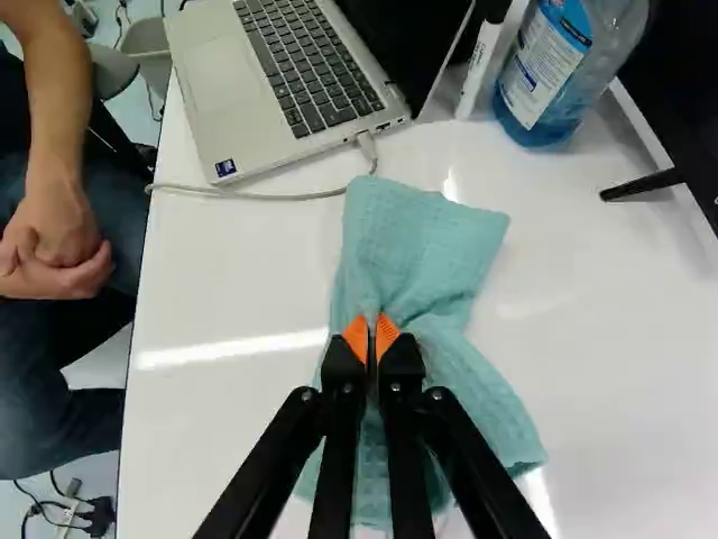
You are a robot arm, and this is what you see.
Question: Checking: how far is the crumpled green towel located at column 414, row 253 from my camera right now?
1) 20 cm
2) 13 cm
3) 32 cm
Answer: 1) 20 cm

Question: Point column 245, row 336 is how far from the camera?
1) 3 cm
2) 11 cm
3) 22 cm
4) 6 cm
Answer: 3) 22 cm

Question: Depth reading at point column 386, row 103?
1) 47 cm
2) 29 cm
Answer: 2) 29 cm

Question: Given the spray bottle located at column 551, row 78 and the laptop located at column 219, row 97, return the one closer to the camera.
1) the spray bottle
2) the laptop
Answer: 1) the spray bottle

Question: how far apart the crumpled green towel located at column 414, row 253 and point column 577, row 421
1) 17 cm
2) 33 cm
Answer: 1) 17 cm

Question: Roughly how far is the spray bottle located at column 551, row 78 from the laptop located at column 219, row 97 in the actual scene?
1) 33 cm
2) 55 cm
Answer: 1) 33 cm

